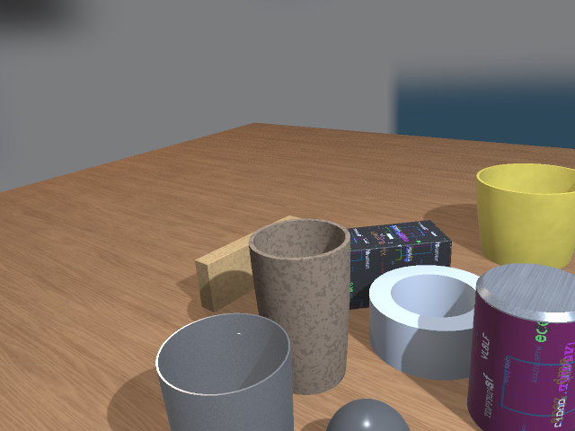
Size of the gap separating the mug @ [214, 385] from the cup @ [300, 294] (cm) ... 1.1
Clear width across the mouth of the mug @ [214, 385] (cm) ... 7.9
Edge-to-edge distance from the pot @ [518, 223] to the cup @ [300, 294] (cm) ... 23.8
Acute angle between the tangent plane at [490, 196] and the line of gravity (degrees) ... 3
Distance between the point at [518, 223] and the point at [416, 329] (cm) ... 22.6
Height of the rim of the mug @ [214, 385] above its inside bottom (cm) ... 9.8
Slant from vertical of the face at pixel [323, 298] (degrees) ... 2
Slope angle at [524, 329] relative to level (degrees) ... 90
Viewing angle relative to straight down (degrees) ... 69
